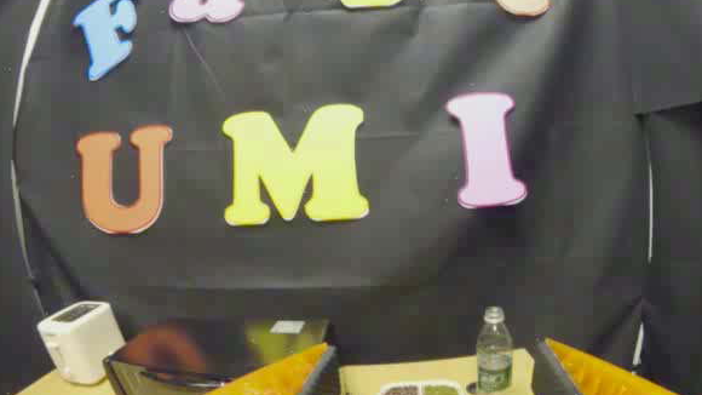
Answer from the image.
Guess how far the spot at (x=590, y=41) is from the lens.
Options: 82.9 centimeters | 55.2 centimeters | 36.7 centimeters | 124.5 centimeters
82.9 centimeters

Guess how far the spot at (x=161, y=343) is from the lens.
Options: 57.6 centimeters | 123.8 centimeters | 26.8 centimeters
57.6 centimeters

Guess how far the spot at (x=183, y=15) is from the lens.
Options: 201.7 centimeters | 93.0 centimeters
93.0 centimeters

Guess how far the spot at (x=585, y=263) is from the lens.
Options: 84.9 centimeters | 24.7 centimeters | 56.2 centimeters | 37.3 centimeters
84.9 centimeters

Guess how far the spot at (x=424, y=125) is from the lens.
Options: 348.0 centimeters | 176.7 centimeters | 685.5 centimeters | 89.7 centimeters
89.7 centimeters

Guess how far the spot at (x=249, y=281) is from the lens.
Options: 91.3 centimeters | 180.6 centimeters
91.3 centimeters

